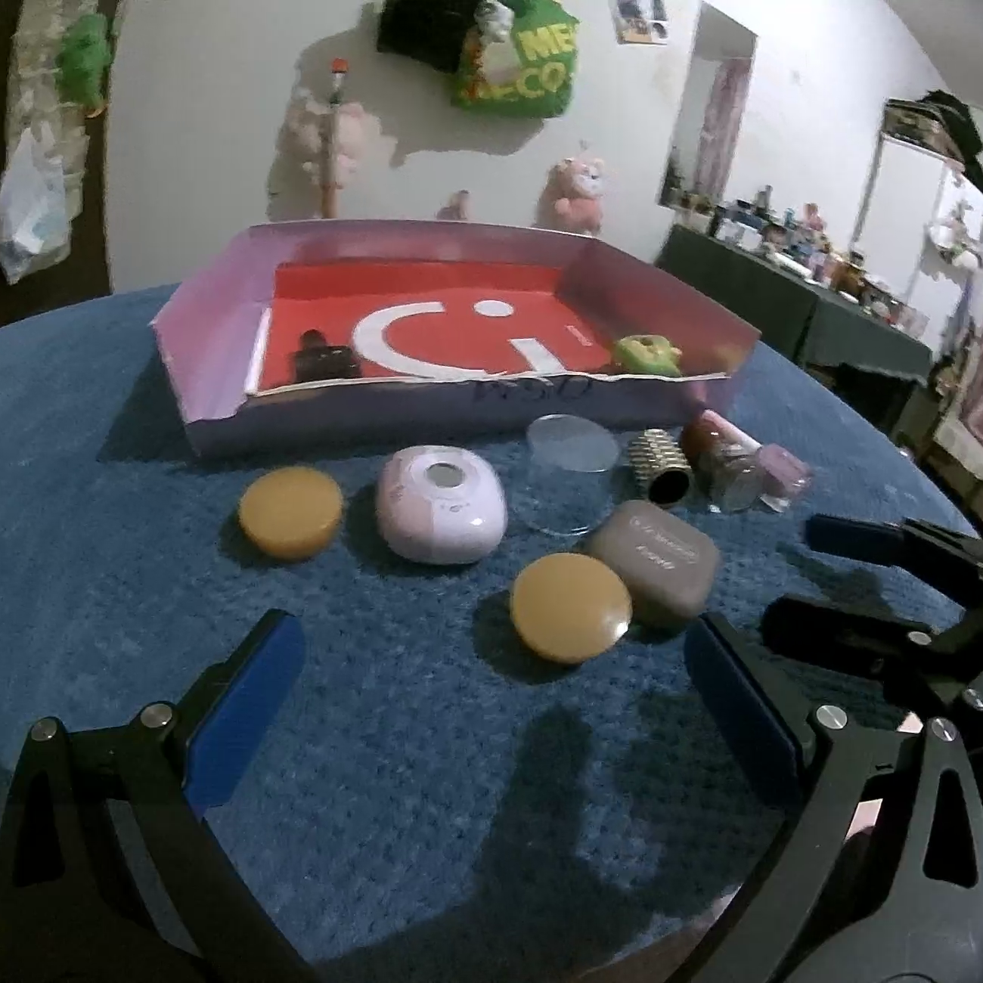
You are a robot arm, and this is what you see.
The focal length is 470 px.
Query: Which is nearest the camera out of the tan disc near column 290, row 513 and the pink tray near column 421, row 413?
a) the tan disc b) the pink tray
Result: a) the tan disc
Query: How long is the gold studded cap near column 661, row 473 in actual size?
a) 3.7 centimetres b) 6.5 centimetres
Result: a) 3.7 centimetres
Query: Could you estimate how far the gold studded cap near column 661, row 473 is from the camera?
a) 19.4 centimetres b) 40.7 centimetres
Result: a) 19.4 centimetres
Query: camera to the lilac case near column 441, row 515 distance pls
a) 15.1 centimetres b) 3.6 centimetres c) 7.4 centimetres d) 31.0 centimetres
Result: a) 15.1 centimetres
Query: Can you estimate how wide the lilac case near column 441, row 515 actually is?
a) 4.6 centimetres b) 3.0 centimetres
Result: a) 4.6 centimetres
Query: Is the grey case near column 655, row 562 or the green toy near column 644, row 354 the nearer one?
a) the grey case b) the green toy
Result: a) the grey case
